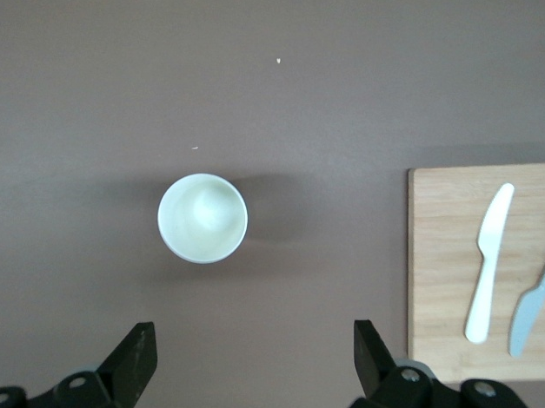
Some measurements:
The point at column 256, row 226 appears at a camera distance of 0.37 metres.
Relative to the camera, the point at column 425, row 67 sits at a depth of 0.35 metres.
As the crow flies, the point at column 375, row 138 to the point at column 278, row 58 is 0.13 metres.
